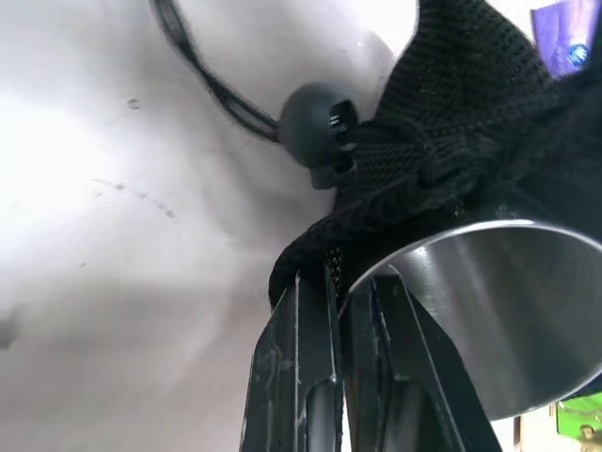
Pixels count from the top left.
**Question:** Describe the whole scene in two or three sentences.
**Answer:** Dark gripper fingers are closed on the rim of a shiny metal cup, with black mesh fabric pinched along with it. A black cord with a plastic toggle trails from the mesh across a pale, slightly marked surface. Bits of purple and green items show at the right side of the view.

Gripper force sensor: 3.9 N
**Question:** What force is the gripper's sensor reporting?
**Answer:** 3.9 N

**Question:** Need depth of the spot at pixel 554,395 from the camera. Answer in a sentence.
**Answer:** From the lens, the spot at pixel 554,395 is about 9.6 centimeters away.

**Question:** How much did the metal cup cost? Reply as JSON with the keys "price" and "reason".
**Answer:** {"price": null, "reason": "The photo doesn't show what the cup cost."}

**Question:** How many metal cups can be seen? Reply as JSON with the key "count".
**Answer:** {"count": 1}

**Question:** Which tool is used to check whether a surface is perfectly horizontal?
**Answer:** A spirit level

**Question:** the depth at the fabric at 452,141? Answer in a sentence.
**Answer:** Looking through the camera, the fabric at 452,141 is about 7.2 centimeters away.

